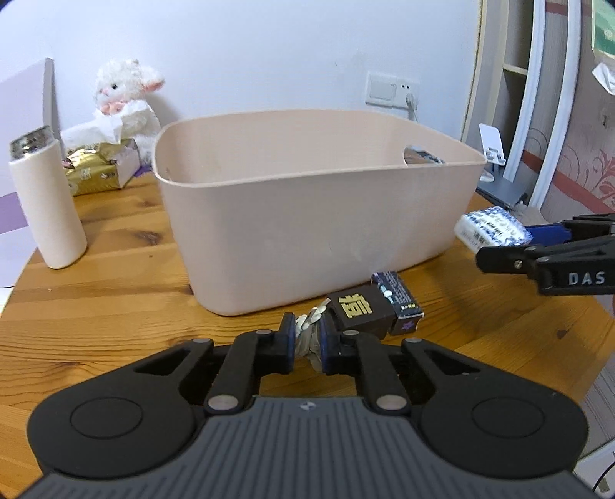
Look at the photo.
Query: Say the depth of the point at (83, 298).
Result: 0.212 m
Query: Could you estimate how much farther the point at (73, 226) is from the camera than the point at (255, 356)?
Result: 0.156 m
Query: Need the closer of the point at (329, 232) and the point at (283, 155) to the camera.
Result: the point at (329, 232)
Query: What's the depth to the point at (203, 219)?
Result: 0.148 m
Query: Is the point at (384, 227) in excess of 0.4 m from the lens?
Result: no
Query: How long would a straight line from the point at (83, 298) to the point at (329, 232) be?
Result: 0.240 m
